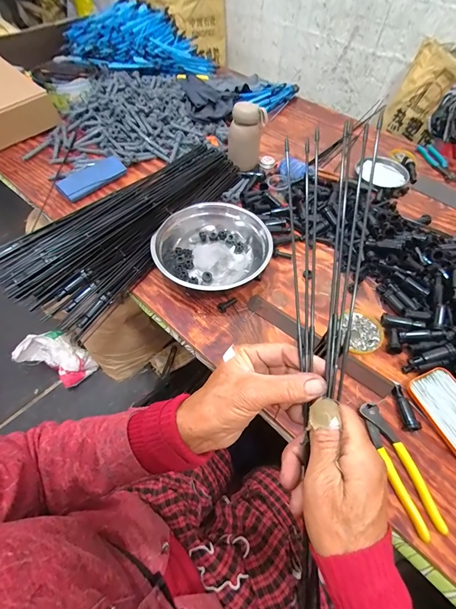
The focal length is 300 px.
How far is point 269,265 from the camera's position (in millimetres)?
617

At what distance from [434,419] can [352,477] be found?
32.8 centimetres

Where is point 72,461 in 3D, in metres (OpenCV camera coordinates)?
(-0.151, 0.152, 0.294)

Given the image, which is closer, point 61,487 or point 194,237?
point 61,487

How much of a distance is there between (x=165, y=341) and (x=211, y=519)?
714 millimetres

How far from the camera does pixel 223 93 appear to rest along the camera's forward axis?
90.4 centimetres

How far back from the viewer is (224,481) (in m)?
0.60

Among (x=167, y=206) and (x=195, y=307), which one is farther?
(x=167, y=206)

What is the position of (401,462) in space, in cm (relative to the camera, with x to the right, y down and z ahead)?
(24.0, 21.9, 41.8)

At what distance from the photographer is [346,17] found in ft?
5.08

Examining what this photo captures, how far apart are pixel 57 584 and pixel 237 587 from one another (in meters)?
0.36

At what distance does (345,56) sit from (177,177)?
1604 mm

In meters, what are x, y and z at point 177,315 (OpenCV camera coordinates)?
(-0.094, 0.021, 0.557)

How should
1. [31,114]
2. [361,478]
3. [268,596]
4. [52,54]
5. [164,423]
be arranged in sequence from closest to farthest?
[361,478]
[164,423]
[268,596]
[31,114]
[52,54]

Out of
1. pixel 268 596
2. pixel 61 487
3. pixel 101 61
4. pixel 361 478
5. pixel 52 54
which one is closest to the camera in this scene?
pixel 361 478

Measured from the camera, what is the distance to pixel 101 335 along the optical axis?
1.06 meters

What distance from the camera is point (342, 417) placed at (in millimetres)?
243

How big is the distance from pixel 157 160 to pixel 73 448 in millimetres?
744

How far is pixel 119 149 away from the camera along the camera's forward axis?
0.83 meters

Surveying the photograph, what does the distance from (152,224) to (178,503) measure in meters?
0.52

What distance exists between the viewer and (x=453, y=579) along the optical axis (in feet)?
1.18

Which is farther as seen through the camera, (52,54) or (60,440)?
(52,54)

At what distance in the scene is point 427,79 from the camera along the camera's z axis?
125.6cm
